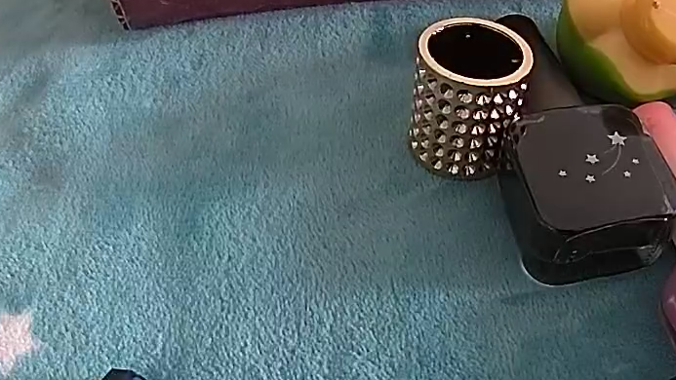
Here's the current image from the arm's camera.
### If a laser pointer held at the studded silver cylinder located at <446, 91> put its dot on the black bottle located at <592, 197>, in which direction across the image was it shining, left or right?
Right.

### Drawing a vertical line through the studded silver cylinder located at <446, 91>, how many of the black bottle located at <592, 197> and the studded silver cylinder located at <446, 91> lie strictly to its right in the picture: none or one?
One.

